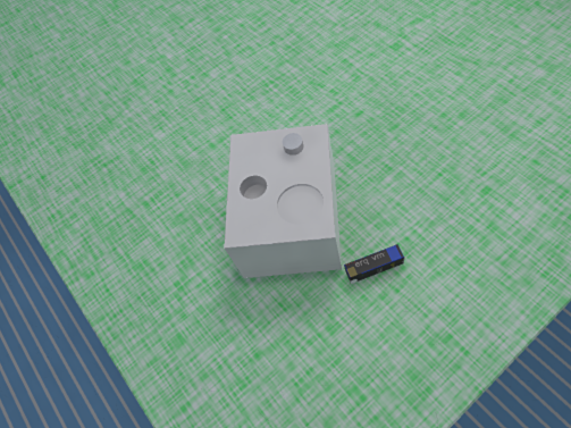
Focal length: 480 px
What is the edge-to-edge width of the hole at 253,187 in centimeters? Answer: Around 2.9 cm.
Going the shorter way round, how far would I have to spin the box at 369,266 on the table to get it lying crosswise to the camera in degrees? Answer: Around 18 deg.
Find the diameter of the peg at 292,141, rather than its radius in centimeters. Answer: Around 2.1 cm.
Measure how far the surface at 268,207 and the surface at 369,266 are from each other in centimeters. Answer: Around 12.1 cm.
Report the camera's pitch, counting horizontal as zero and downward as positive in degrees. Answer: Around 58 deg.
